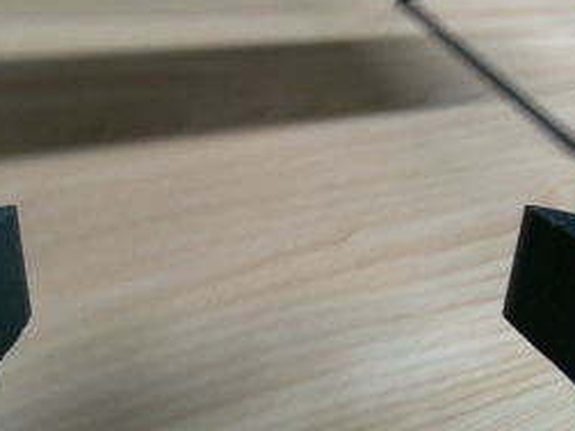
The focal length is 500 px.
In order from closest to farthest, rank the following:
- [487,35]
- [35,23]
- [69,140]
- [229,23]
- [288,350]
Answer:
[288,350], [69,140], [35,23], [229,23], [487,35]

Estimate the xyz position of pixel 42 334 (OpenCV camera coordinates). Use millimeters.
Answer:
(-84, 41, 162)

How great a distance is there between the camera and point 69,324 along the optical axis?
0.167m

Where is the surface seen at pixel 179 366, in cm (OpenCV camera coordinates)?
(-3.8, 5.2, 17.0)

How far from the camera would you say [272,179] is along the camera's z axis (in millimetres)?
246

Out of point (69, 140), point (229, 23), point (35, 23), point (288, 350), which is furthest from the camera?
point (229, 23)

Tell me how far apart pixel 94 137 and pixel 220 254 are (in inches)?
3.49

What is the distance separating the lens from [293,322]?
0.637ft

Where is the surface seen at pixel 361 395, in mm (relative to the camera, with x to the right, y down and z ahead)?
(25, 63, 180)

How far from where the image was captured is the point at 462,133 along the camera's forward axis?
315 millimetres

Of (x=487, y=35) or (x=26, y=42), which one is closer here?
(x=26, y=42)

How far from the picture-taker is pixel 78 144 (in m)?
0.225

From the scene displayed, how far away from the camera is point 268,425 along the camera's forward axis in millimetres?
166

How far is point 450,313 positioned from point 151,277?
12.2 centimetres

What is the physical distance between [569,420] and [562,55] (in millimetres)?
336

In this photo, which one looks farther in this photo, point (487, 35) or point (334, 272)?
point (487, 35)

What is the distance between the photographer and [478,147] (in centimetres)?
30.8

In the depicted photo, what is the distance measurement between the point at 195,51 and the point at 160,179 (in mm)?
117

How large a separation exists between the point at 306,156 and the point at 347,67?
10.5cm

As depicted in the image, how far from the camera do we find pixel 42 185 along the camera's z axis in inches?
7.99

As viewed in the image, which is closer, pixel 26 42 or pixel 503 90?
pixel 26 42

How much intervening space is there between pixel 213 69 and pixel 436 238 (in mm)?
159

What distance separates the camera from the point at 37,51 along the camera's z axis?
26.3 centimetres
